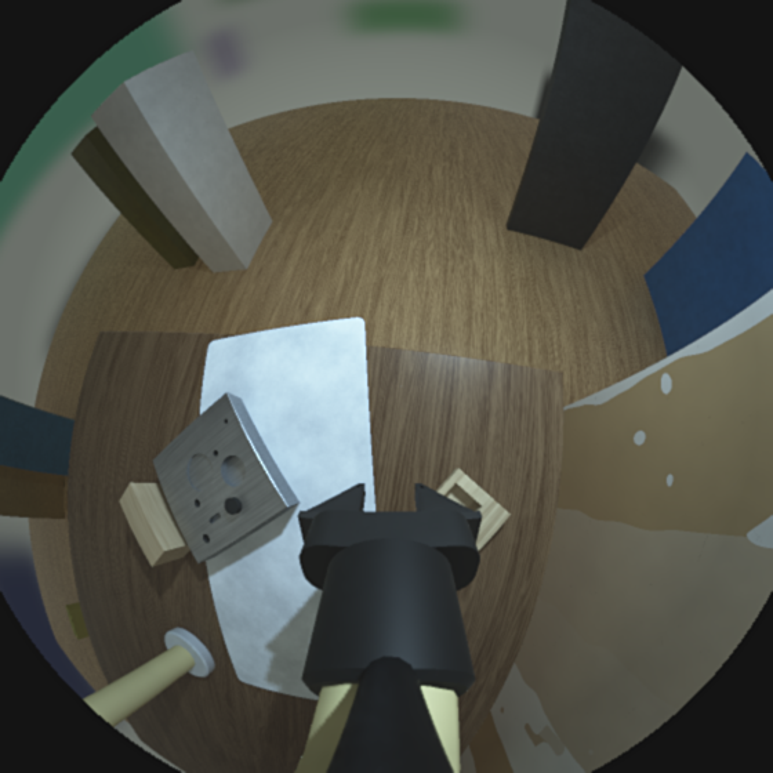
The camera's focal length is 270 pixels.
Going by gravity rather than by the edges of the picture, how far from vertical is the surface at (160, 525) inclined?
0°
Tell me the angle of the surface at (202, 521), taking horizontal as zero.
0°
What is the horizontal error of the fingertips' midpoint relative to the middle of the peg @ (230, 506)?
0.166 m
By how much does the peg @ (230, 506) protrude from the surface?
0.008 m
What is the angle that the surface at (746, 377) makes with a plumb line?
0°
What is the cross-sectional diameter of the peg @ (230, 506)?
0.018 m
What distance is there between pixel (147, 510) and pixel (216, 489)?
0.114 m
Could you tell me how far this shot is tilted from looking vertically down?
17°
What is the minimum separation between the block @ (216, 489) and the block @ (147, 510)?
0.015 m
